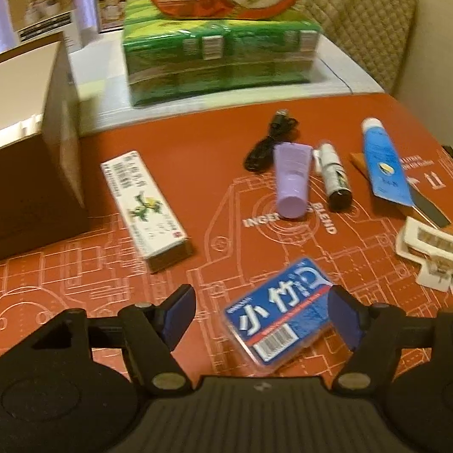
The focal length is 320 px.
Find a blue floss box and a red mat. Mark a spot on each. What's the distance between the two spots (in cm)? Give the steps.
Blue floss box: pixel (278, 312), depth ≈ 20.7 cm
Red mat: pixel (60, 284), depth ≈ 23.2 cm
Offset across the image ≈ 18.8 cm
Depth offset = 23.2 - 20.7 = 2.5 cm
Distance = sqrt(offset across the image^2 + depth offset^2) = sqrt(18.8^2 + 2.5^2) = 19.0 cm
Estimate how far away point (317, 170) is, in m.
0.335
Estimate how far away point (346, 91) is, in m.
0.451
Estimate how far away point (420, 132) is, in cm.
41.1
